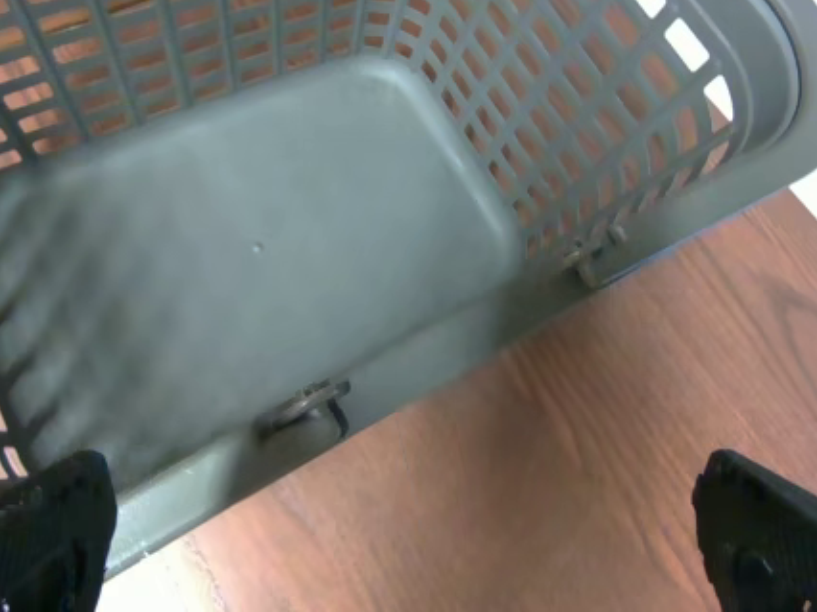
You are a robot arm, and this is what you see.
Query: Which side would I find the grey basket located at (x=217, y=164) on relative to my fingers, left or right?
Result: left
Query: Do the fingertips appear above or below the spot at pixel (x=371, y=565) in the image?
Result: above
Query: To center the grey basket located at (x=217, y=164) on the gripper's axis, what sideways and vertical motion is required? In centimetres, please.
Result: 13.8 left; 6.5 down
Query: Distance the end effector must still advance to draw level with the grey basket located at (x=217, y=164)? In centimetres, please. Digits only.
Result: 38.9
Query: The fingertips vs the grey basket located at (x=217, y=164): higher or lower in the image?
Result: lower
